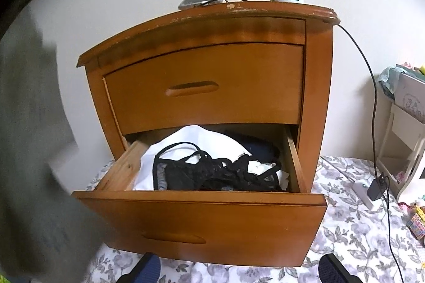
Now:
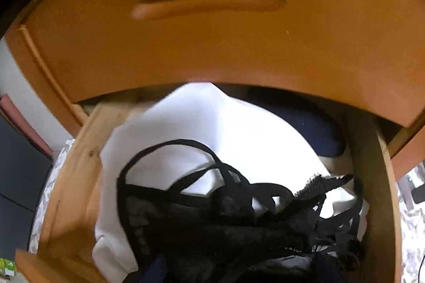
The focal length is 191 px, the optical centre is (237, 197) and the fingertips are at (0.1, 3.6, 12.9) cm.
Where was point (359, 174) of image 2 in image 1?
[284, 162]
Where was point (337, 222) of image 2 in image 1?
[262, 176]
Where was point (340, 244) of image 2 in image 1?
[265, 186]
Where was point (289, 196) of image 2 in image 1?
[230, 162]
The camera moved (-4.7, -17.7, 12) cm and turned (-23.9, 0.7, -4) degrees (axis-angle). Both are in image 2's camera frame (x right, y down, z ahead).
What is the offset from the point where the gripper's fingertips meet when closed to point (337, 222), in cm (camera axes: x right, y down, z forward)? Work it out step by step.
Match in image 1: (262, 176)
Lens distortion: large, but it mostly cancels out here
Corrected for the turn = (262, 176) rotated by (23.9, -0.7, 4) degrees = (268, 88)
Parallax in y = 88 − 222 = -134 px
Pixels from centre = 88 − 197 = -109 px
Depth = (focal length × move down − pixels from centre × move ahead) / parallax = (191 × (-17.7) − (-109) × 12) / (-134) = (-3380.7 − (-1308)) / (-134) = -2072.7 / (-134) = 15.5 cm
Right of the camera ≈ 9.1 cm
Down from the camera ≈ 2.2 cm
Offset = (right, down, depth) − fingertips = (9.1, 2.2, 15.5) − (0.1, 3.6, 12.9) = (9.0, -1.4, 2.6) cm
Would the fingertips close on that exact spot? no
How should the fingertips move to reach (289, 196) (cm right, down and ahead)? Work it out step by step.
Match in image 1: (230, 162)
Lens distortion: small
Corrected for the turn = (230, 162) rotated by (23.9, -0.7, 4) degrees = (232, 66)
Parallax in y = 66 − 196 = -130 px
Pixels from centre = 66 − 197 = -131 px
Depth = (focal length × move down − pixels from centre × move ahead) / parallax = (191 × (-17.7) − (-131) × 12) / (-130) = (-3380.7 − (-1572)) / (-130) = -1808.7 / (-130) = 13.9 cm
Right of the camera = (x − centre x) × depth / focal length = (289 − 237) × 13.9 / 191 = 3.8 cm
Down from the camera = (y − centre y) × depth / focal length = (196 − 197) × 13.9 / 191 = -0.1 cm
Offset = (right, down, depth) − fingertips = (3.8, -0.1, 13.9) − (0.1, 3.6, 12.9) = (3.7, -3.7, 1.0) cm
Would the fingertips close on that exact spot? no
